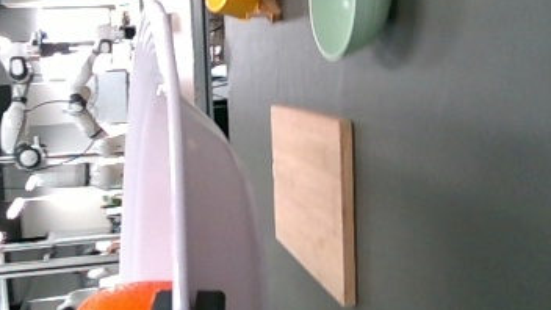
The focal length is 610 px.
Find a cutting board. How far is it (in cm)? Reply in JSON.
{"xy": [312, 143], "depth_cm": 85.5}
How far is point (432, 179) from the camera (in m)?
0.57
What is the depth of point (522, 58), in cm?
43.3
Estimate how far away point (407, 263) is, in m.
0.62
